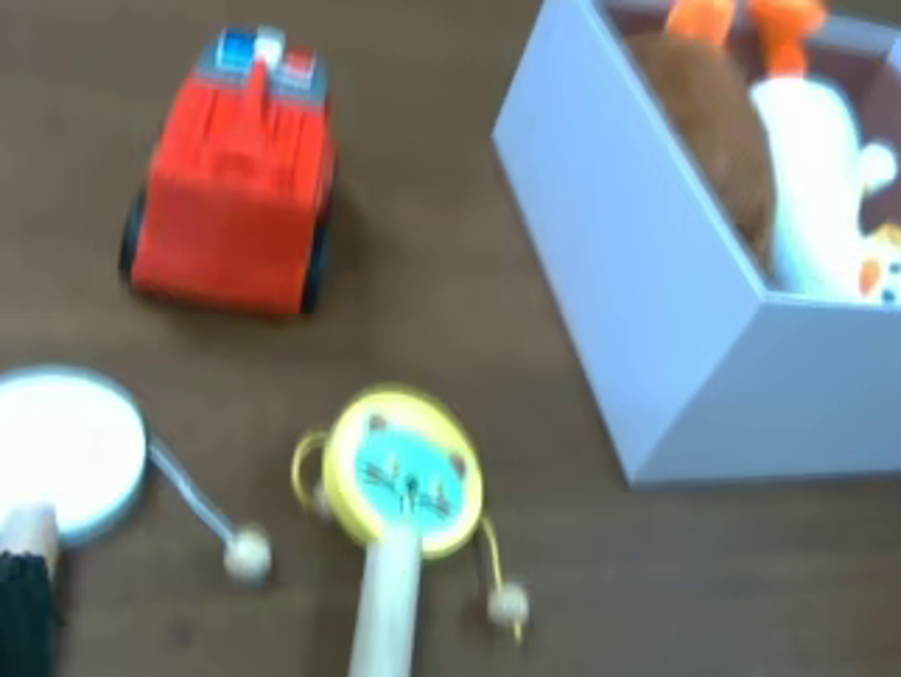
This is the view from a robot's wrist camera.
Operator: Give me the width of the red toy truck seen at (225,236), please. No need to be exact. Spell it out.
Robot: two inches
Operator: how long the red toy truck seen at (225,236) is? No need to be exact. Spell it out.
Robot: four inches
